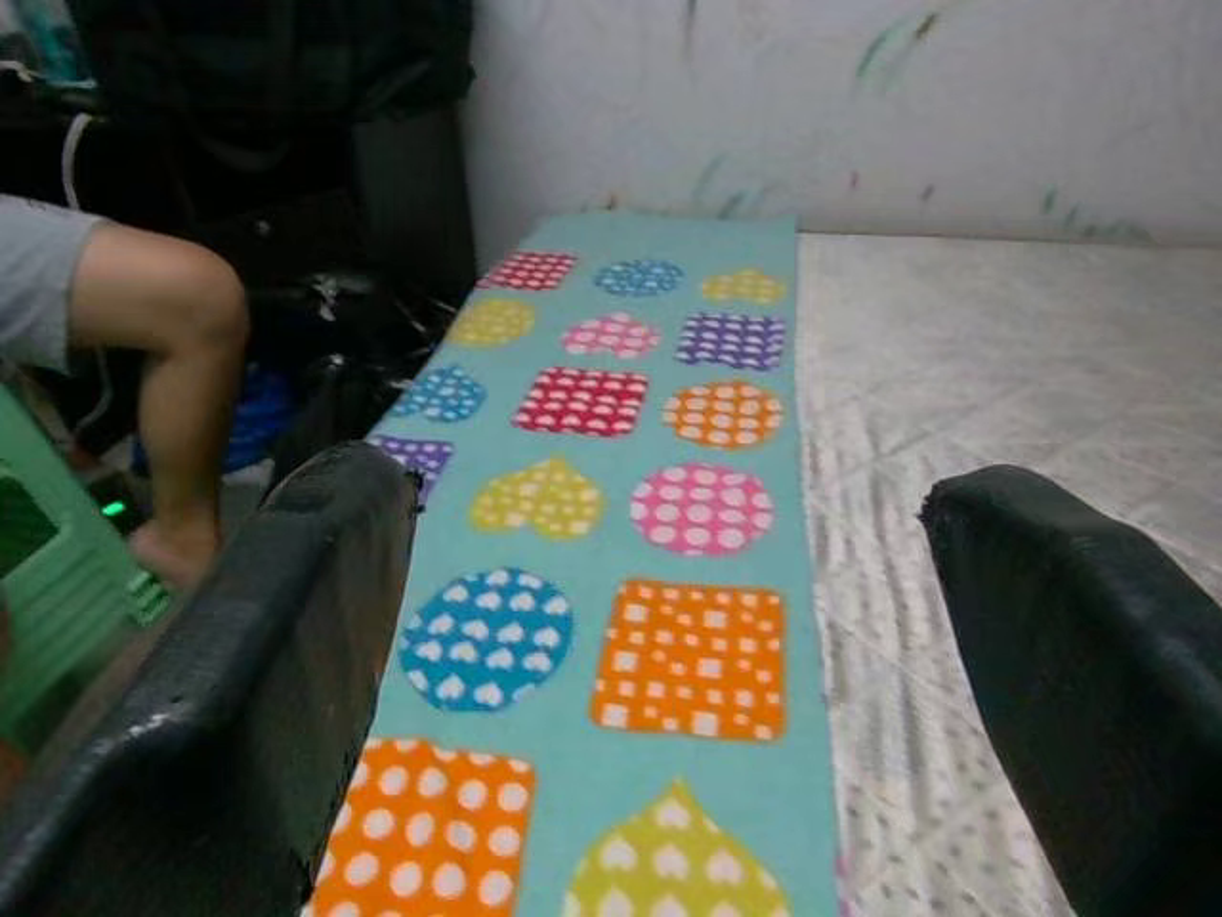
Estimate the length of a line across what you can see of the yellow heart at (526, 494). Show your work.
Real size ~ 11.8 cm
Opposite edges: (482, 489), (602, 504)
Size in the image = sqrt((602 - 482)**2 + (504 - 489)**2) = 121 px
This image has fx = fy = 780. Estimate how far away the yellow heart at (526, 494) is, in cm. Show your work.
Depth = focal length * real size / size in the image = 780 * 11.8 / 121 = 76.1 cm
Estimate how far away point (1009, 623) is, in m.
0.085
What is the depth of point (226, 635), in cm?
6.0
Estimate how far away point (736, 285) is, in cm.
111.8
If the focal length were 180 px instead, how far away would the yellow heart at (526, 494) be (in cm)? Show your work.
Depth = focal length * real size / size in the image = 180 * 11.8 / 121 = 17.6 cm
